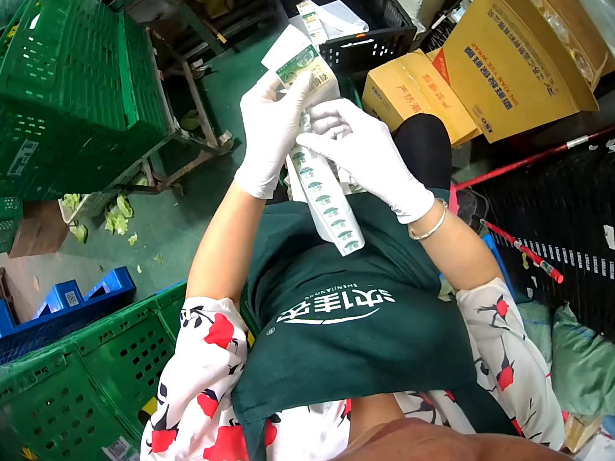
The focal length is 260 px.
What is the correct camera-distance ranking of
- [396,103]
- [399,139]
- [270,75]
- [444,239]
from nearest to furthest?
1. [270,75]
2. [444,239]
3. [399,139]
4. [396,103]

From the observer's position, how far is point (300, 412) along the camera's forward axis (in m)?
0.182

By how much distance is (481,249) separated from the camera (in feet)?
0.980

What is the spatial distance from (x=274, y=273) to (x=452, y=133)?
67.0 centimetres

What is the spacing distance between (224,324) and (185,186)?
3.694 ft

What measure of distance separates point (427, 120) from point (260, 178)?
402 millimetres

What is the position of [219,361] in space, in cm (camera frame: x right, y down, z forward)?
(-8.6, 13.1, 22.5)

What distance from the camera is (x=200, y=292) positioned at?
326 mm

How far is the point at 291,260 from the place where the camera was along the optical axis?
0.544m

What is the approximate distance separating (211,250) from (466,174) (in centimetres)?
112.9

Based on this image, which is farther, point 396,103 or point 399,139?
point 396,103

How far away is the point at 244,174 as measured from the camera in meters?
0.286

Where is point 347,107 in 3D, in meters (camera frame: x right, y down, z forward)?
(0.044, -0.134, 0.260)

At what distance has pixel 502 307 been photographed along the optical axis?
0.254 m

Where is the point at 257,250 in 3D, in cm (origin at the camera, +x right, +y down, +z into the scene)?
(-11.0, 4.4, 57.1)

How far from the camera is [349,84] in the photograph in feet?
3.000

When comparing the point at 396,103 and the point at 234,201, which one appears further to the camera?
the point at 396,103

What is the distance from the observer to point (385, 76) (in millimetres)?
687

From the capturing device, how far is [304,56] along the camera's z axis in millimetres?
241

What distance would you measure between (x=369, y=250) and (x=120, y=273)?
59.37 inches

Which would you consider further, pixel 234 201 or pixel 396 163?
pixel 234 201

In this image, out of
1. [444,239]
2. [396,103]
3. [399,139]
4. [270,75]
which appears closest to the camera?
[270,75]

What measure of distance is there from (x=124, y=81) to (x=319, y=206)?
2.231ft
